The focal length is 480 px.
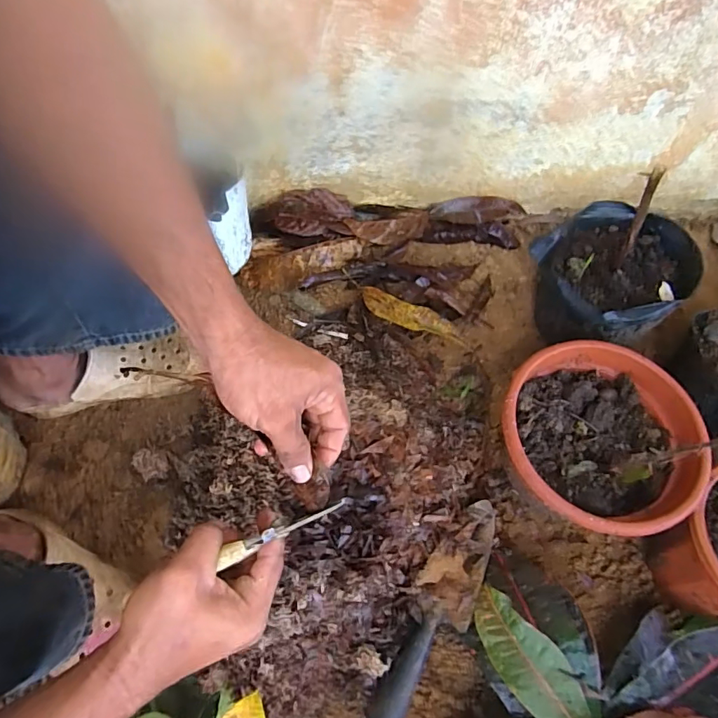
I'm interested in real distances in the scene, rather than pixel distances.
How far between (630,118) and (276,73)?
1.402ft

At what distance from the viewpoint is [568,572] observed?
1.804 ft

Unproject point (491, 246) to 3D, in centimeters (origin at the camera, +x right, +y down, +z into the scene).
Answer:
(20.1, -17.0, 72.9)

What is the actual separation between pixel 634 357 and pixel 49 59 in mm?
549

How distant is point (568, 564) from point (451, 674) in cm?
17.9

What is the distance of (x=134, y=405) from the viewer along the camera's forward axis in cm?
61.6

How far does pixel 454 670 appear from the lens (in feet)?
1.67

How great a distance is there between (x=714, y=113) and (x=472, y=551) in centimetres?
60.2

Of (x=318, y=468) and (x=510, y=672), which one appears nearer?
(x=318, y=468)

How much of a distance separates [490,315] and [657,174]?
26.8 cm

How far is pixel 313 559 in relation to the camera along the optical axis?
19.15 inches

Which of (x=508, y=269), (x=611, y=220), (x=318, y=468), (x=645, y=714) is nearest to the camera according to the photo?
(x=318, y=468)

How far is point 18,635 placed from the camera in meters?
0.34

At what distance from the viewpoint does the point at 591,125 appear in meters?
0.60

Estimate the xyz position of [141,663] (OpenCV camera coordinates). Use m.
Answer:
(-0.131, 0.183, 0.291)

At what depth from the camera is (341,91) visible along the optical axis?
53.5 cm

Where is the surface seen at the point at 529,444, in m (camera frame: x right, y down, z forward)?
(0.176, 0.088, 0.496)

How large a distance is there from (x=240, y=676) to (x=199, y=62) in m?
0.62

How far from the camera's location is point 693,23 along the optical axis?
48.5 cm

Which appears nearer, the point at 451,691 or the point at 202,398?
the point at 451,691

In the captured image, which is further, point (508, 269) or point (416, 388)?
point (508, 269)

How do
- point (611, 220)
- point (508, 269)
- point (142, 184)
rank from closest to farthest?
1. point (142, 184)
2. point (611, 220)
3. point (508, 269)

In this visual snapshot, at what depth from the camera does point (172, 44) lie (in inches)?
18.88
